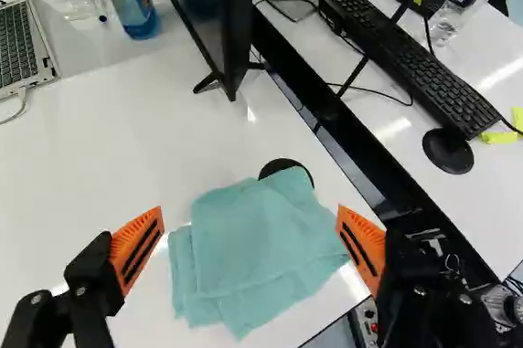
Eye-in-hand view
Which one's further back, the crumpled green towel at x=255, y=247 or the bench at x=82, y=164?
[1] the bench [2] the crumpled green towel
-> 1
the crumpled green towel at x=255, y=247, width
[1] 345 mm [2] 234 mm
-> 2
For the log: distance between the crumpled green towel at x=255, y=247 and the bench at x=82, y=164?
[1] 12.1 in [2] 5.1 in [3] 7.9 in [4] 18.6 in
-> 1
